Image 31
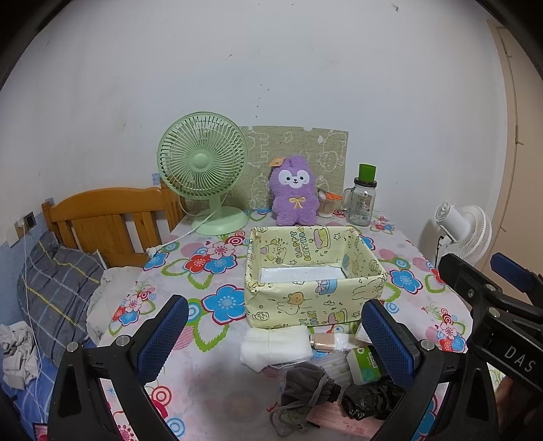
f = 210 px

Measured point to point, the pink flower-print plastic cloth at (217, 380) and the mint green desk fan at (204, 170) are 16.1 inches apart.
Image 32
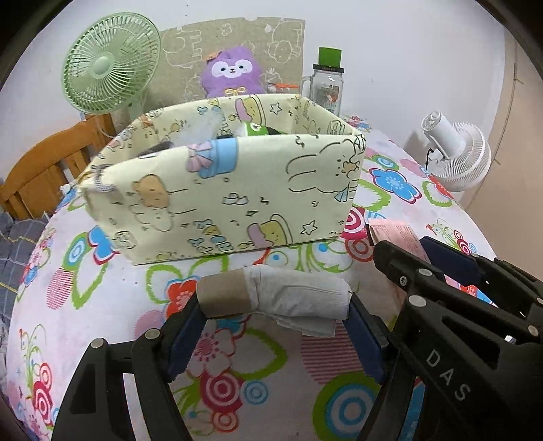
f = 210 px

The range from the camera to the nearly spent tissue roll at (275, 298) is 4.2 inches.
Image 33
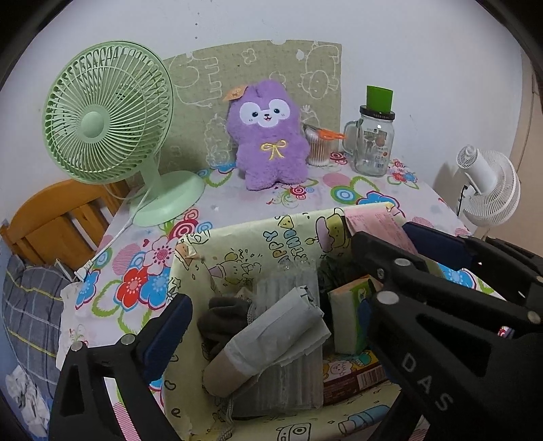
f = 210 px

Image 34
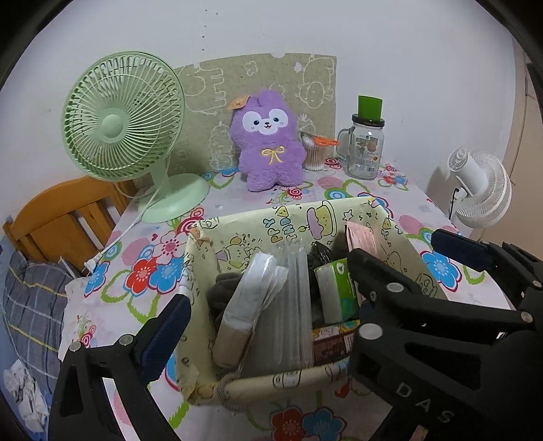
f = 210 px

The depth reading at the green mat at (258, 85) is 15.0 inches.
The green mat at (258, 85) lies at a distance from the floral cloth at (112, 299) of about 20.1 inches.
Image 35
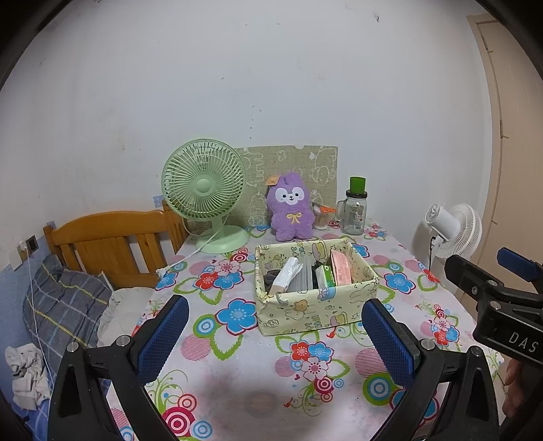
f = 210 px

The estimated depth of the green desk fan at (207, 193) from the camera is 19.0 inches.
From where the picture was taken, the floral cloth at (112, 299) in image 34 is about 9.5 inches away.
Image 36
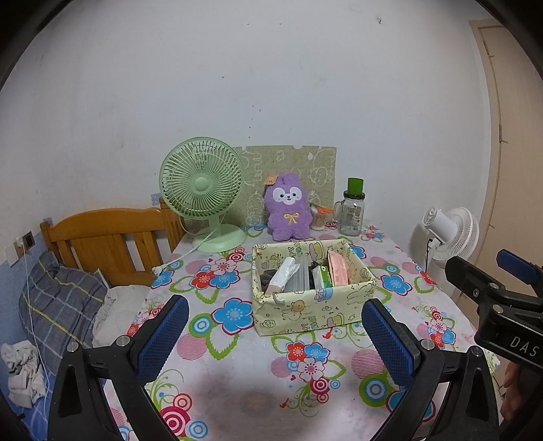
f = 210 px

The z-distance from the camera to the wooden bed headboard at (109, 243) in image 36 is 27.6 inches.
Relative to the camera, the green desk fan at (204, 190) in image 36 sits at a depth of 18.6 inches.
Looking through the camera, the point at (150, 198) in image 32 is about 4.2 inches away.
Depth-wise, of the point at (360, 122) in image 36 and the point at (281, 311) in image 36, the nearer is the point at (281, 311) in image 36.
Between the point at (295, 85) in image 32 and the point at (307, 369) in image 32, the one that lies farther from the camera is the point at (295, 85) in image 32.
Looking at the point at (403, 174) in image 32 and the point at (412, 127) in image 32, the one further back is the point at (412, 127) in image 32.
